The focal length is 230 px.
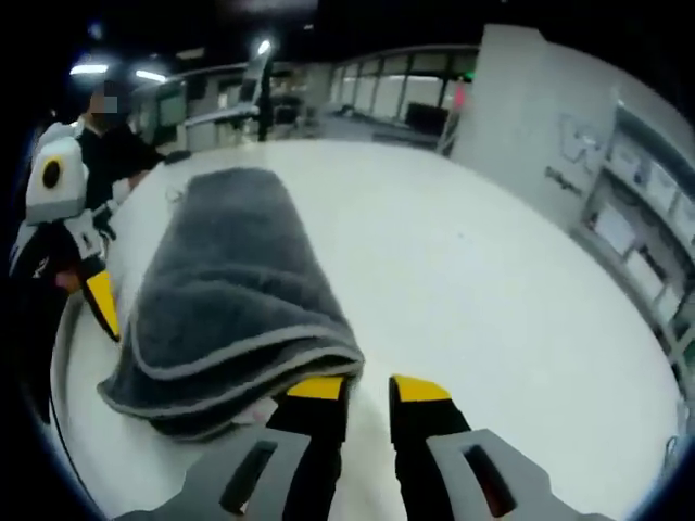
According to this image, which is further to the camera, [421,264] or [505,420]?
[421,264]

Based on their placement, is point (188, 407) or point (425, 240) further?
point (425, 240)

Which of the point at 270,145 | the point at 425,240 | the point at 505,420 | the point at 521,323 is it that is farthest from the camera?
the point at 270,145

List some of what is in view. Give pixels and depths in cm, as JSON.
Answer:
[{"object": "towel", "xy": [234, 293], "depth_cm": 11.6}]

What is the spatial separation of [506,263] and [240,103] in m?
0.892

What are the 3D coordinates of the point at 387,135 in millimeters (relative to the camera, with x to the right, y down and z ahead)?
(265, -1404, 2062)

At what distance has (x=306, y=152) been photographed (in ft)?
1.923

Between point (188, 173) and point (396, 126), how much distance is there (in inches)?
92.38

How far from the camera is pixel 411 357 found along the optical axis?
0.164 m

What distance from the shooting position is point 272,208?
233mm

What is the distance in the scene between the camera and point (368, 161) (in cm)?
59.4

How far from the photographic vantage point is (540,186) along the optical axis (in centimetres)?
173.6

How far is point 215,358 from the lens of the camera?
89mm

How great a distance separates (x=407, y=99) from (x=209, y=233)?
15.010 feet

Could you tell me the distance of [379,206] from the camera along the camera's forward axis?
35.7cm

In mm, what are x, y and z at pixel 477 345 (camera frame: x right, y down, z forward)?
(103, 66, 179)

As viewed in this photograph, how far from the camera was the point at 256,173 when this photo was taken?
313 mm

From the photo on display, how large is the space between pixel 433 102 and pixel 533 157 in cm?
220.0
